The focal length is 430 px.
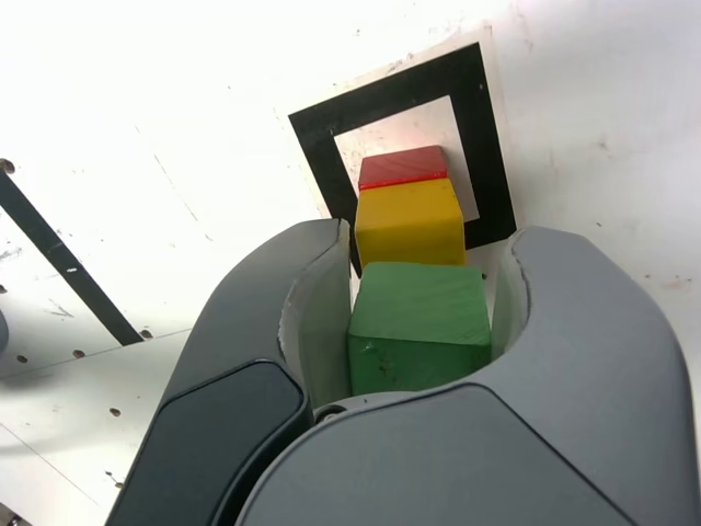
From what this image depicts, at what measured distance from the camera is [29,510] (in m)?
0.465

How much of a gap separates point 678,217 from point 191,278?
29.0 centimetres

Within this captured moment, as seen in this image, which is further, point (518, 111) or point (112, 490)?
point (112, 490)

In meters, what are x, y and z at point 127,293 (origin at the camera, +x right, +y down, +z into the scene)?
(-0.150, 0.020, 0.290)

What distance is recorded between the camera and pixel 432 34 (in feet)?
0.640

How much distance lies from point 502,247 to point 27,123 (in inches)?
10.80

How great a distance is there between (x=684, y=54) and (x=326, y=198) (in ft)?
0.593

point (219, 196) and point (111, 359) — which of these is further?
point (111, 359)

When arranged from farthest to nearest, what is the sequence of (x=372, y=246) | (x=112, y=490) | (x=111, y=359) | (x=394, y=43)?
(x=112, y=490), (x=111, y=359), (x=394, y=43), (x=372, y=246)

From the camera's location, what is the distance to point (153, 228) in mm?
261

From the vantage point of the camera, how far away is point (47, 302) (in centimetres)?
30.0

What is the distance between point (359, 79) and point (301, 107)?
32 millimetres

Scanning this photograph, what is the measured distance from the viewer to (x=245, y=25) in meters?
0.198

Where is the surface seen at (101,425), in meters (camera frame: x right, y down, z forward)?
(-0.216, 0.143, 0.373)

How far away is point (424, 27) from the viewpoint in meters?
0.194

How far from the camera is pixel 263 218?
252 millimetres

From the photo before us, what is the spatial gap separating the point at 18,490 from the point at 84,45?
0.470 m

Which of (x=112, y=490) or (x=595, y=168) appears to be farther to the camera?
(x=112, y=490)

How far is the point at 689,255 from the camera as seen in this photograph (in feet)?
0.804

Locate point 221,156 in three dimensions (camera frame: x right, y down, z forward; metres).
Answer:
(-0.069, -0.059, 0.233)

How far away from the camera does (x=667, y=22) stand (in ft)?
0.610

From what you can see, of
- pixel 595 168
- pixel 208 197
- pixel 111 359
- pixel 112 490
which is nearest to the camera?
pixel 595 168

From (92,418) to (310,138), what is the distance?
1.044ft
